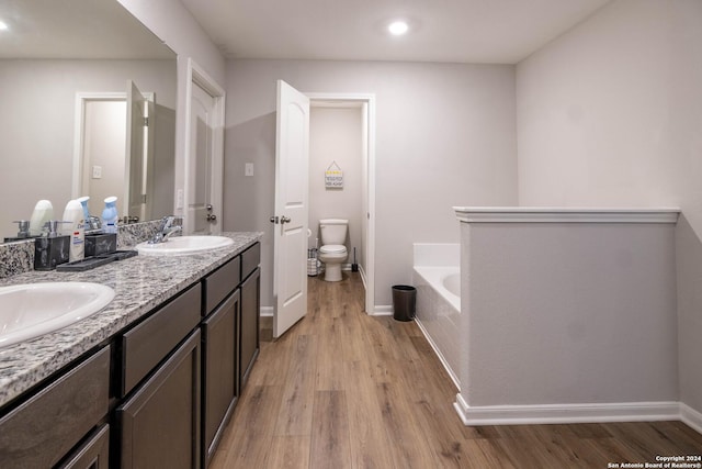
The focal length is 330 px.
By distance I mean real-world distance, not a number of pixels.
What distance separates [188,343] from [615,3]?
9.73ft

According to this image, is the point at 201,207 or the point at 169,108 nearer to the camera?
the point at 169,108

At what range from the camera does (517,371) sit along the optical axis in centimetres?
162

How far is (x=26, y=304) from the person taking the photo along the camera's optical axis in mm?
826

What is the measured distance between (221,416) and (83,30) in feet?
5.42

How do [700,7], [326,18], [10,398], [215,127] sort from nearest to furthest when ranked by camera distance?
[10,398]
[700,7]
[326,18]
[215,127]

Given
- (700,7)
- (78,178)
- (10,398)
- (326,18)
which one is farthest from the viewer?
(326,18)

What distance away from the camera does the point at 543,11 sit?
2.23 meters

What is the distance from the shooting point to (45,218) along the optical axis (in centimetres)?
115

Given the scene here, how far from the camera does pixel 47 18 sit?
1.13m

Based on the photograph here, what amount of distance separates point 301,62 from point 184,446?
9.71 ft

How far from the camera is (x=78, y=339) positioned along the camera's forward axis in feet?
1.83

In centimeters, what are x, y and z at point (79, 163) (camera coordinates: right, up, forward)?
(-105, 28, 128)

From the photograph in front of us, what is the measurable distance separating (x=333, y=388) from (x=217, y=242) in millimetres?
1045

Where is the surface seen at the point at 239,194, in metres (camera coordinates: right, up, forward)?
(-1.00, 0.36, 2.97)

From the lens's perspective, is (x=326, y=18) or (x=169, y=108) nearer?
(x=169, y=108)

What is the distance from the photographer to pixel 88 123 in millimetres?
1299

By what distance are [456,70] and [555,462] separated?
9.83 feet

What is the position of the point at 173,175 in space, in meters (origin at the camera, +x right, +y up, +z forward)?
(-1.12, 0.37, 2.08)

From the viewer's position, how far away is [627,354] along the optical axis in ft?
5.43

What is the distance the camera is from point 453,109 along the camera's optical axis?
10.1 feet

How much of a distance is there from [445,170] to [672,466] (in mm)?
2369

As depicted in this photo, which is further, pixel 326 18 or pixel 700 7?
pixel 326 18
